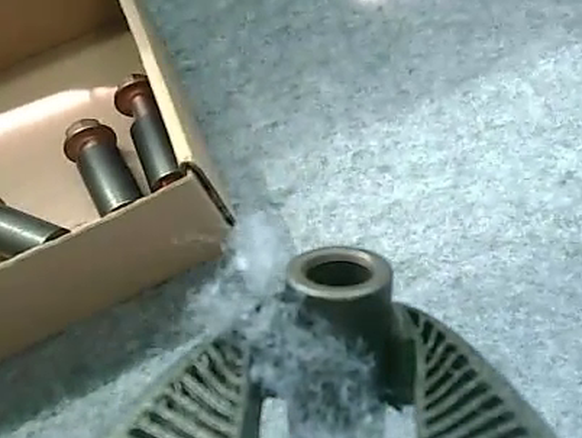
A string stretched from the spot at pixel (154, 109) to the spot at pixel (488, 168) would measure 13.8 centimetres.
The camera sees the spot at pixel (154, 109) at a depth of 27.6 centimetres.
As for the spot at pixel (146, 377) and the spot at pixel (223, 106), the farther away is the spot at pixel (223, 106).
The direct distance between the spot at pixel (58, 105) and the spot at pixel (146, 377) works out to 14.1 centimetres.
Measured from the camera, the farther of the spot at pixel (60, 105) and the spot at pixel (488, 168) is the spot at pixel (60, 105).
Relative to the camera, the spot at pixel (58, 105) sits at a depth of 31.0 centimetres.
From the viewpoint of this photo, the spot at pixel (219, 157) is 27.4 centimetres away.
